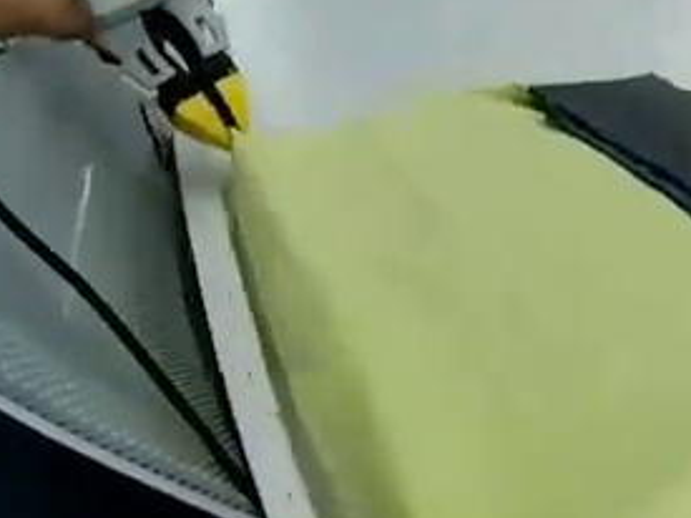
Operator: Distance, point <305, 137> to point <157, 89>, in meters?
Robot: 0.108 meters
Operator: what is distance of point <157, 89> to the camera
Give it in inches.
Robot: 13.0 inches
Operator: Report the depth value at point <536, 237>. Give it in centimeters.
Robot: 23.7 centimeters
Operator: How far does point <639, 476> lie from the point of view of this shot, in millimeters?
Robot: 133 millimeters
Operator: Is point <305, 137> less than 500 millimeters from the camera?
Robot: yes
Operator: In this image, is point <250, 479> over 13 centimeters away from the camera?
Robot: yes
